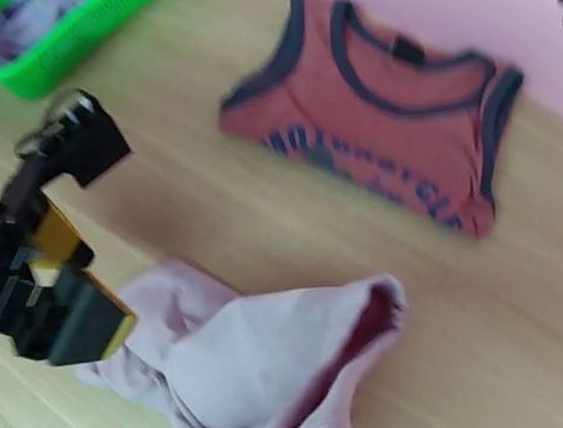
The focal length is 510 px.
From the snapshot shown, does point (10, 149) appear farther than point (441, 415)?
Yes

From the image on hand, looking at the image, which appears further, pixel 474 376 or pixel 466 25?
pixel 466 25

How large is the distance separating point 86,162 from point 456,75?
43.9 cm

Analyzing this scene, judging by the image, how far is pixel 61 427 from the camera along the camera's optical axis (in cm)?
41.2

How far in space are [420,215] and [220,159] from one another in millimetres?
217

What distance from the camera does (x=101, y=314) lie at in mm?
280

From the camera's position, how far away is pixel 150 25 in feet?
2.083

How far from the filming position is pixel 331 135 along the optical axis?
0.513 metres

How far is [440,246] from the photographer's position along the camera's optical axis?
1.584 feet

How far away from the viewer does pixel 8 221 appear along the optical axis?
0.922ft

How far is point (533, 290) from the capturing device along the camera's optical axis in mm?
459

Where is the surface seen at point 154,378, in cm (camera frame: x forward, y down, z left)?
(41.2, 14.2, 11.0)

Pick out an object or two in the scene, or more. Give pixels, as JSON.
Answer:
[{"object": "pale lilac shirt", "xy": [277, 367]}]

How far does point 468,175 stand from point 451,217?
0.049 metres

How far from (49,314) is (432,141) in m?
0.407

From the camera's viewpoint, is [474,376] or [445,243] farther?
[445,243]

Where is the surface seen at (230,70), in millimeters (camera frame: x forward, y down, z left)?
(590, -173, 60)

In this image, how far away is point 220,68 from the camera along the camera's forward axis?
1.942 feet
